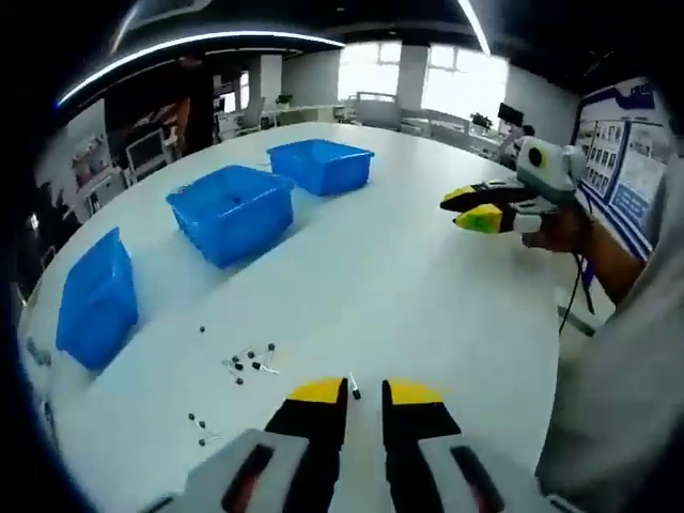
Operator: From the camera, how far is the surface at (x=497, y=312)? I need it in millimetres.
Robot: I'd say 181 millimetres.
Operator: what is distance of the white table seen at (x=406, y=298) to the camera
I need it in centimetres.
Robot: Somewhere near 19 centimetres.
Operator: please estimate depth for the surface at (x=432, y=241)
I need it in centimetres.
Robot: 25 centimetres, roughly.
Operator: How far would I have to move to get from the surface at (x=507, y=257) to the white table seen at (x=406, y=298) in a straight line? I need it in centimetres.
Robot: approx 17 centimetres
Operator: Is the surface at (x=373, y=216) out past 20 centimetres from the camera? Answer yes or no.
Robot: yes
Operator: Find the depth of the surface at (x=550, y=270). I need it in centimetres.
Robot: Looks like 24 centimetres.
